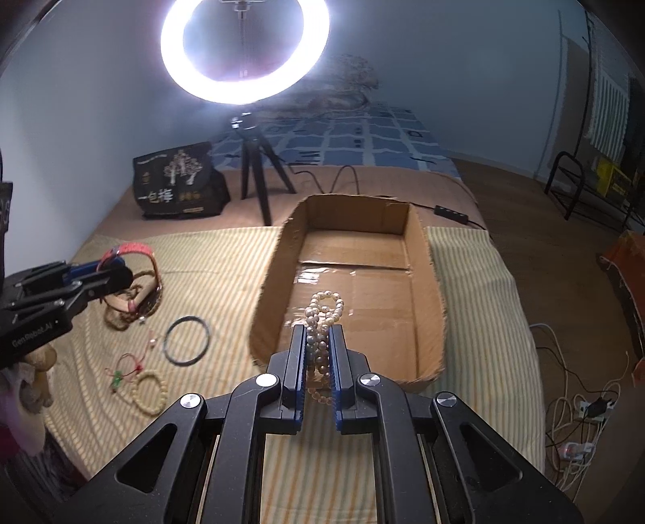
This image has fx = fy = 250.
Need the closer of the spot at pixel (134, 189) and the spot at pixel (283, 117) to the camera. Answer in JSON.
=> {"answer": "spot at pixel (134, 189)"}
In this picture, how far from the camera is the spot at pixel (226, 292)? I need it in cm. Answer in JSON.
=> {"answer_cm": 32.7}
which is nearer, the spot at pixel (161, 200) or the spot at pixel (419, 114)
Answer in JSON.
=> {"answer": "spot at pixel (161, 200)"}
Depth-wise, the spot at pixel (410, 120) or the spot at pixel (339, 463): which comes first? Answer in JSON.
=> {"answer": "spot at pixel (339, 463)"}
